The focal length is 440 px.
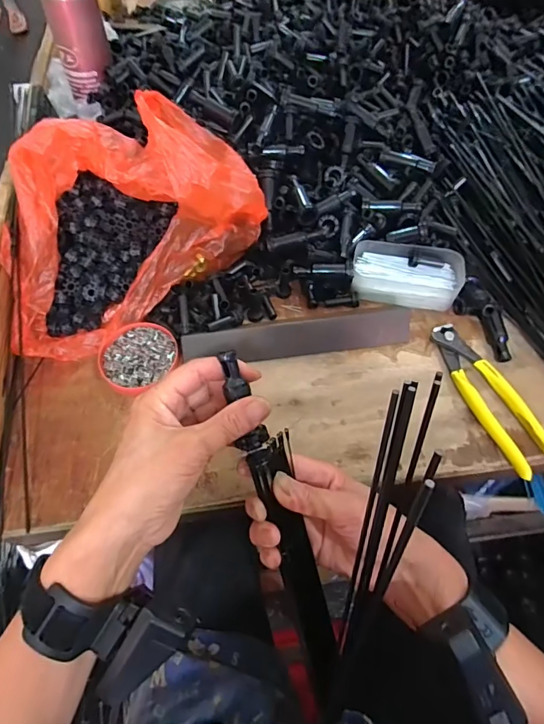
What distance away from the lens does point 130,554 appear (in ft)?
0.844

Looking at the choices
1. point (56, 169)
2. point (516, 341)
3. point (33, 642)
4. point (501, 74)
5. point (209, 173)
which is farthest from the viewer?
point (501, 74)

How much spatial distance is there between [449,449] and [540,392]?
0.129m

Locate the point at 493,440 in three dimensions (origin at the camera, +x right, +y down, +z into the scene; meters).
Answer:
(0.206, 0.074, 0.421)

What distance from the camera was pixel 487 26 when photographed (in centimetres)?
67.4

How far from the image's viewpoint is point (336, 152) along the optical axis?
0.559 m

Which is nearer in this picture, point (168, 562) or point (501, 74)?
point (168, 562)

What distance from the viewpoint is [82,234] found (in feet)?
1.550

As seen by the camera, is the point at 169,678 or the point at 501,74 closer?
the point at 169,678

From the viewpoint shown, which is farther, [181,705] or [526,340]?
[526,340]

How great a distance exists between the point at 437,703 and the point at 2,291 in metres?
0.562

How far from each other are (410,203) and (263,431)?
35.4 centimetres

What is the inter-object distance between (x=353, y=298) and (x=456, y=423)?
170mm

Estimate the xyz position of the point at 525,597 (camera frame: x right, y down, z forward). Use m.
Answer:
(0.506, 0.474, 0.904)

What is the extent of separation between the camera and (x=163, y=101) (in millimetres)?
424

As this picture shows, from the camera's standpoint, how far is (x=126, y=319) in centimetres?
45.9

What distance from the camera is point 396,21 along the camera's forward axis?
2.130ft

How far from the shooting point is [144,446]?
26.0cm

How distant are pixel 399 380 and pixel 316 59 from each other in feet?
1.395

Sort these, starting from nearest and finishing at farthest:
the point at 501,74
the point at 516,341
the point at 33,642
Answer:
1. the point at 33,642
2. the point at 516,341
3. the point at 501,74

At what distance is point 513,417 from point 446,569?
0.630ft

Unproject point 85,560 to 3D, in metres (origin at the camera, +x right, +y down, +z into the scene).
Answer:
(-0.106, 0.113, 0.242)

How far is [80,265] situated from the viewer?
473 millimetres
